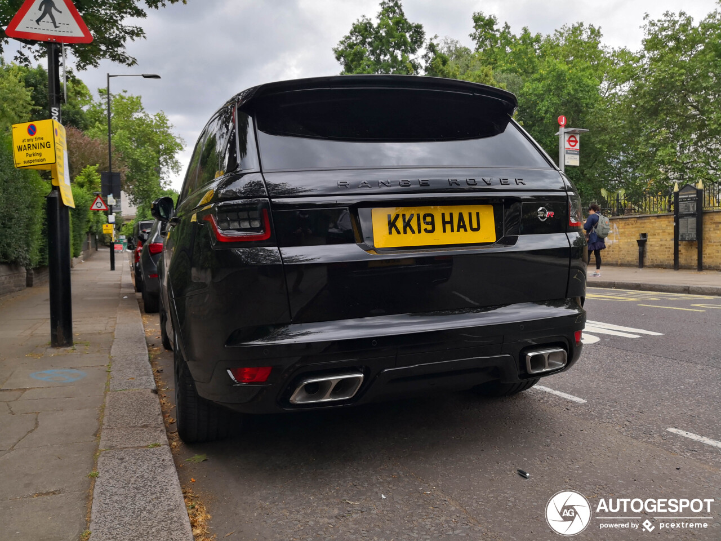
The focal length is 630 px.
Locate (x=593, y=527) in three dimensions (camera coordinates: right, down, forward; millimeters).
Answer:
(883, 975, 2373)

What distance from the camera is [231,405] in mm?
2766

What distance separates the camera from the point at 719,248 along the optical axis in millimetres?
16188

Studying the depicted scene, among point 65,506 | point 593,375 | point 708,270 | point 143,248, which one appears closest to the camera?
point 65,506

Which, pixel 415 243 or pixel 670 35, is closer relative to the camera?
pixel 415 243

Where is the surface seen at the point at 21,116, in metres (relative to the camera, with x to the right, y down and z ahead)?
(-17.45, -7.93, 32.22)

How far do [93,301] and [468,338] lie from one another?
9.76m

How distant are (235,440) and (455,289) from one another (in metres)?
1.50

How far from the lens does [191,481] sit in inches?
114

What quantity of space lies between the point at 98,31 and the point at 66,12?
18.5 feet

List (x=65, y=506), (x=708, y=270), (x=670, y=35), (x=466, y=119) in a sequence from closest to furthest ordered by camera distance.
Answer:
(x=65, y=506)
(x=466, y=119)
(x=708, y=270)
(x=670, y=35)

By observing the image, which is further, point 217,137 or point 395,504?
point 217,137

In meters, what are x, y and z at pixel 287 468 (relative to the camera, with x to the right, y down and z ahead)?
(-0.35, 0.95, 3.00)

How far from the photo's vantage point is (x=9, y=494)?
2682 millimetres

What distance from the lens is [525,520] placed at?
7.90 ft

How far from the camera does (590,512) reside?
2.48m

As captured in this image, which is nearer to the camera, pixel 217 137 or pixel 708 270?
pixel 217 137

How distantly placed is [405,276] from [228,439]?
4.75 feet

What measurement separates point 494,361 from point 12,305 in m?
9.45

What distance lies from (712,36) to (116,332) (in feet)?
101

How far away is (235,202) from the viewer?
263 cm

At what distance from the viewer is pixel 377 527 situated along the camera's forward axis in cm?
238

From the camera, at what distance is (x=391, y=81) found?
298 cm
